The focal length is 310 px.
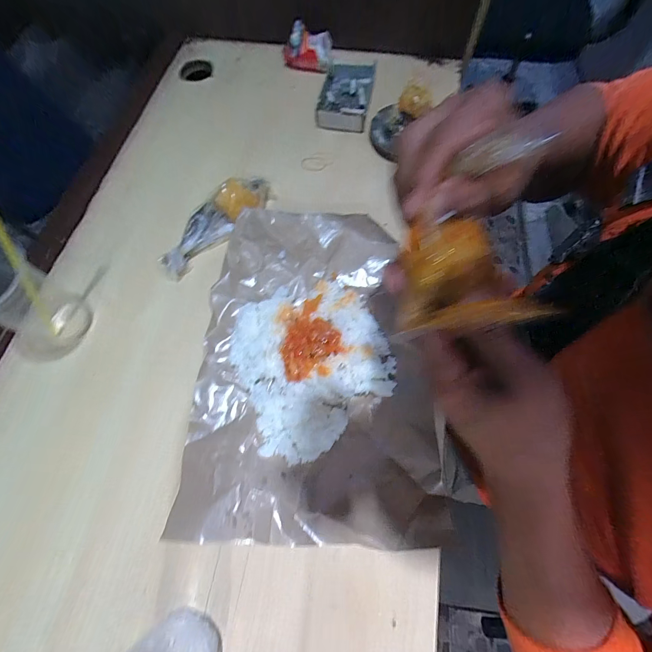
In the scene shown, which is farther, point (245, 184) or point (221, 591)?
point (245, 184)

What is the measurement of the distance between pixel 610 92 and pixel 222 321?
48.4 cm

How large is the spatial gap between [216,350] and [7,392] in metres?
0.256

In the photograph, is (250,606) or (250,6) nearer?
(250,606)

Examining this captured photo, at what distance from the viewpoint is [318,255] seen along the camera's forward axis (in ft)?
1.296

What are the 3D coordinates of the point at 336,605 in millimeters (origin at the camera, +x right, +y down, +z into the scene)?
(10, 262, 286)

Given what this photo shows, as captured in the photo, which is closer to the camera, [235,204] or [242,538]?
[242,538]

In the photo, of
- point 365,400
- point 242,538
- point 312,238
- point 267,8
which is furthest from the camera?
point 267,8

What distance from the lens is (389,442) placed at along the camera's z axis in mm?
327

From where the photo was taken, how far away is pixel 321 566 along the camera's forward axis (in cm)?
29.5

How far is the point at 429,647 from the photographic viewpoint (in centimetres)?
26.7

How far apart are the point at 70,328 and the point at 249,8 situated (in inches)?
22.02

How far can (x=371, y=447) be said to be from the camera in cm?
32.7

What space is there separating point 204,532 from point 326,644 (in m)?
0.149

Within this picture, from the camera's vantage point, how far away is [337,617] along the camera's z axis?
0.284 m

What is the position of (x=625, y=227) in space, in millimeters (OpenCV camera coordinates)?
(230, -75, 235)

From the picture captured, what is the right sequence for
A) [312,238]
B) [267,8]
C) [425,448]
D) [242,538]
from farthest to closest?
[267,8] → [312,238] → [425,448] → [242,538]

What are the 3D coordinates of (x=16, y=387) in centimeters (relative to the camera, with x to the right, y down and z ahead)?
(-37.6, 7.5, 37.2)

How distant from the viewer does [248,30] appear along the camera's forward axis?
57.8 cm

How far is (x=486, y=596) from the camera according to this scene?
0.525 m

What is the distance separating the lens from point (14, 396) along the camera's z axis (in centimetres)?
37.2

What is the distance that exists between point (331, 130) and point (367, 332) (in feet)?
1.209

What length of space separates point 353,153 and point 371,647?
601mm
